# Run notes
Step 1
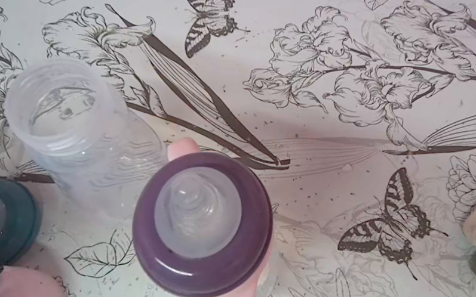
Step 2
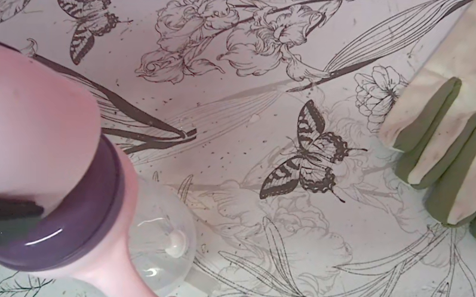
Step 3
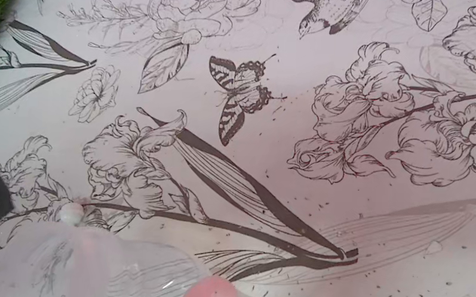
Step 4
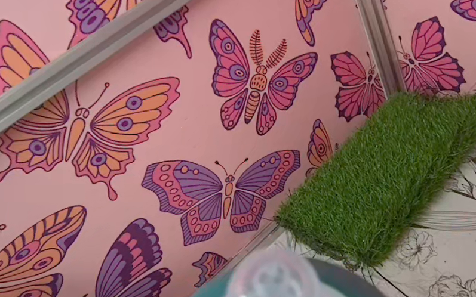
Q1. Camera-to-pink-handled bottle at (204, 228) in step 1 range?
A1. 18.3 cm.

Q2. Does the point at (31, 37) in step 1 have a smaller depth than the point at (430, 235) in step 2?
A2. Nope.

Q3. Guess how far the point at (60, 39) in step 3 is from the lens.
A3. 50.5 cm.

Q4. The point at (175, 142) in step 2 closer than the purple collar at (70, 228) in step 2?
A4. Nope.

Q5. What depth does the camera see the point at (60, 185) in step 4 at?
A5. 60.7 cm.

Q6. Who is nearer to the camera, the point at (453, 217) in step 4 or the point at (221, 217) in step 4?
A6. The point at (453, 217) in step 4.

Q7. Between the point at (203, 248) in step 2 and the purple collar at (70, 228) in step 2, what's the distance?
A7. 14.4 cm.

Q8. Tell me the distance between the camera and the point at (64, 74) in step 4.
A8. 54.6 cm.

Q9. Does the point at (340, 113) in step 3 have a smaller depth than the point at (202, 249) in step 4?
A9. Yep.

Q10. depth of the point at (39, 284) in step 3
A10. 19.2 cm.

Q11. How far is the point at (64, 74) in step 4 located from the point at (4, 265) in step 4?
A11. 27.0 cm.

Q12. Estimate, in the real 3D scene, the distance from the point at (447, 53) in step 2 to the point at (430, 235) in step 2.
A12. 15.3 cm.

